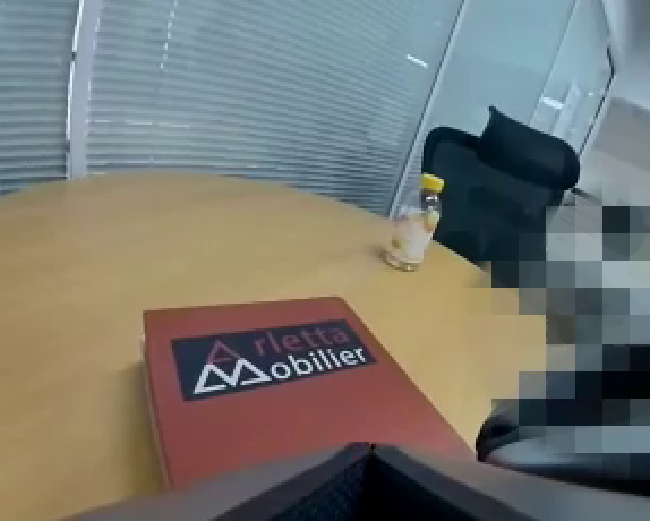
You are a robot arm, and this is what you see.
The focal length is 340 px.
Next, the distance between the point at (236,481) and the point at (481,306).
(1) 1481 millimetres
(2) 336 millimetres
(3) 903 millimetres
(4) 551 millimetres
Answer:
(4)
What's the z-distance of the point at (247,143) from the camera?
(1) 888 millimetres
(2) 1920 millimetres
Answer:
(1)
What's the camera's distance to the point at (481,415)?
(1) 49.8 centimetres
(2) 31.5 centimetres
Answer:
(2)
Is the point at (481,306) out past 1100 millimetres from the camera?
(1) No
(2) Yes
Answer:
(1)
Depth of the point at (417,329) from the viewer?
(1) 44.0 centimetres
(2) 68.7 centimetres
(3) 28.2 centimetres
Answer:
(1)
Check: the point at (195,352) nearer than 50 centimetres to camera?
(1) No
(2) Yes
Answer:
(2)
